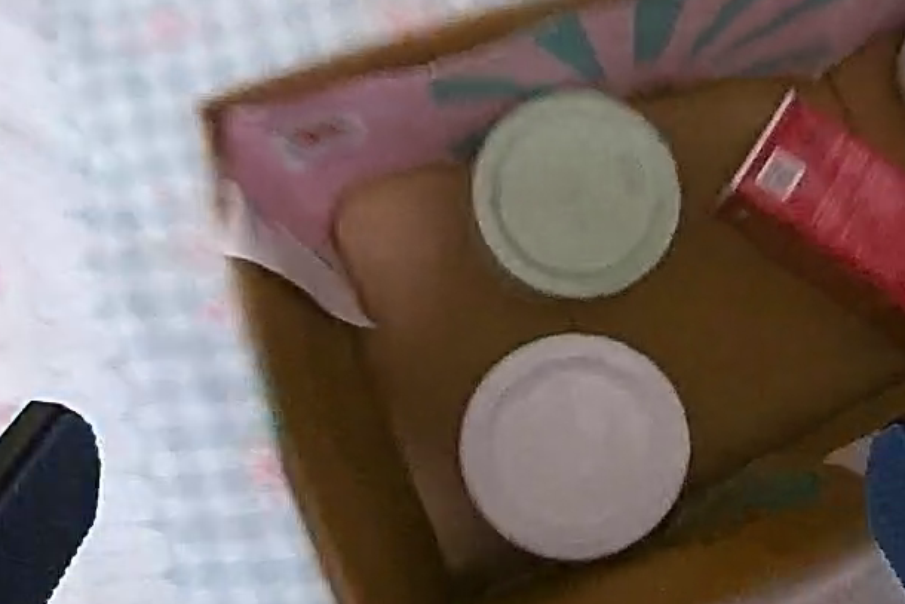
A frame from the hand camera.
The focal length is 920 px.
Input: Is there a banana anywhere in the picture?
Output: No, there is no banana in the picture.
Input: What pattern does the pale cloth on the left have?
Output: Faint blue-and-white checks with pinkish spots
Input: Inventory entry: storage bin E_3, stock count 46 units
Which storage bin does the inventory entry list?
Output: The inventory entry lists storage bin E_3.
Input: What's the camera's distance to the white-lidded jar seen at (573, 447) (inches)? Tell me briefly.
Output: 10.4 in.
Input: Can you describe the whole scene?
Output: An open cardboard box with pink and teal printing on its inner side sits on a pale checked cloth. Inside it are two round, pale lid-like objects and a red carton, with part of another pale object at the right edge. Dark gripper fingers show at the lower left and right edges.
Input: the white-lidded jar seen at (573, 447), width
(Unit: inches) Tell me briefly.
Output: It's about 2.7 in across.
